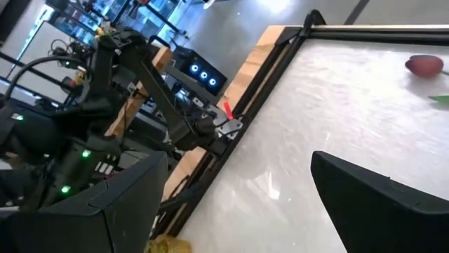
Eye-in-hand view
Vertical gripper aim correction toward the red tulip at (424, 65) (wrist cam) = up
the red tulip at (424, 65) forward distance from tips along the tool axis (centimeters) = 26.8
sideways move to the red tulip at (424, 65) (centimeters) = 30.4 right
